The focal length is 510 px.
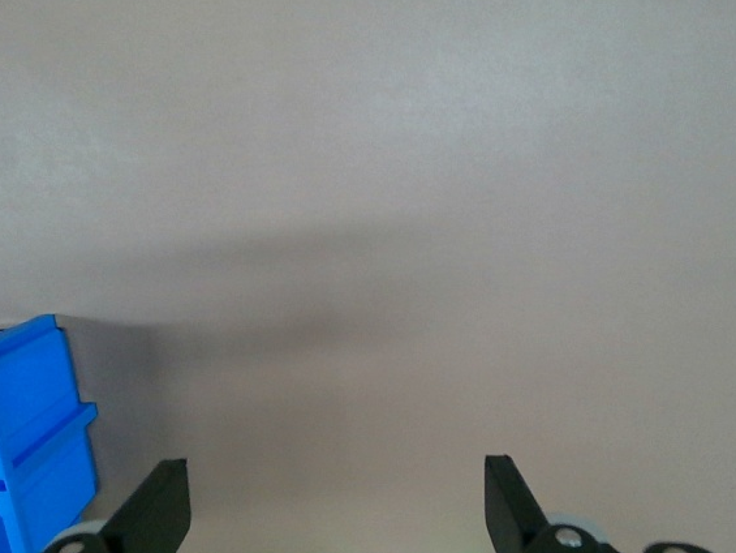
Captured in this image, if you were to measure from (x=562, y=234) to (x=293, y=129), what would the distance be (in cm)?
30.5

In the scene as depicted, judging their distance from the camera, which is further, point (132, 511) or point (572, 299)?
point (572, 299)

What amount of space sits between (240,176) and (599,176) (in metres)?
0.379

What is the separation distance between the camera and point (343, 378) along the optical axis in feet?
1.941

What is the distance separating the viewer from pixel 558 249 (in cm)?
54.2

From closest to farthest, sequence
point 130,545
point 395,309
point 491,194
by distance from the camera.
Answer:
point 130,545 → point 491,194 → point 395,309

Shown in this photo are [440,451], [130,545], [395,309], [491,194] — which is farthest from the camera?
[440,451]

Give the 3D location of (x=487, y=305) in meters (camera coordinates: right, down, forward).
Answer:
(0.134, 0.033, 0.561)

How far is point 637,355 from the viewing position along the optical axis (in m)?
0.565

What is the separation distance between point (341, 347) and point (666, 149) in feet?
1.323

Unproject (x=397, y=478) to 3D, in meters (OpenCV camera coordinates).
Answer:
(0.037, 0.249, 0.618)

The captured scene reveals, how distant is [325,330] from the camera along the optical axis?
579mm

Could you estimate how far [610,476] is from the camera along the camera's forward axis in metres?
0.602

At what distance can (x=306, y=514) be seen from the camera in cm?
63.8

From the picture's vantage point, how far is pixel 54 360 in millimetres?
571

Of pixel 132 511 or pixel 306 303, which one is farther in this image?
pixel 306 303

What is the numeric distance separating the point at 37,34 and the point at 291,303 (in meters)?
0.383

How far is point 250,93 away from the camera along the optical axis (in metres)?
0.523

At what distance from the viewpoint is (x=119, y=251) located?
0.571 meters

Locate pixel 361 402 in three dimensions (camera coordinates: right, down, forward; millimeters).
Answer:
(-8, 149, 597)

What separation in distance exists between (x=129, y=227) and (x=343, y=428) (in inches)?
13.33

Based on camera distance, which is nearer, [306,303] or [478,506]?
[306,303]

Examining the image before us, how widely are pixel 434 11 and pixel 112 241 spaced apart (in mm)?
424
